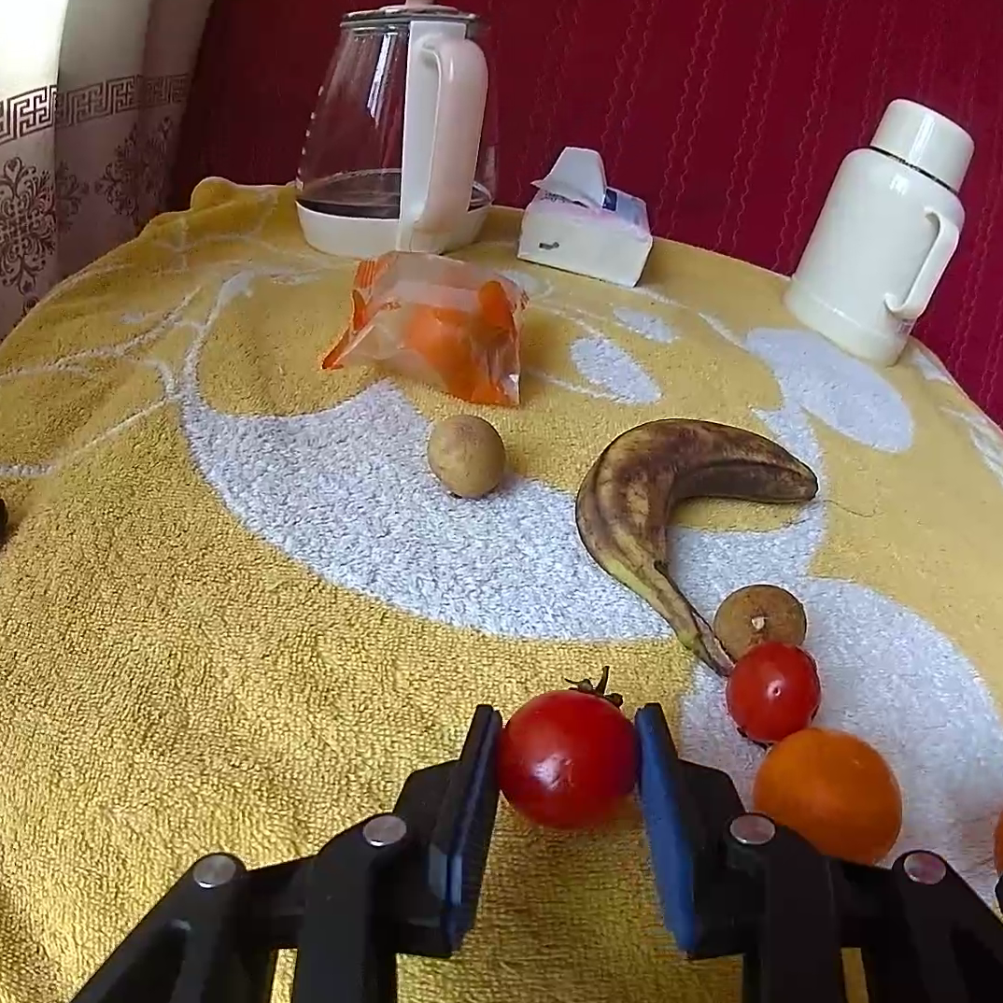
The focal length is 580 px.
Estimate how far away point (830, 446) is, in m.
0.29
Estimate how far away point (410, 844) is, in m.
0.08
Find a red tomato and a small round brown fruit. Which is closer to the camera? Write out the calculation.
Red tomato: at (772, 693), depth ≈ 14.1 cm
Small round brown fruit: at (467, 453), depth ≈ 18.3 cm
Depths: 14.1 < 18.3
Answer: red tomato
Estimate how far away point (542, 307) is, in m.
0.30
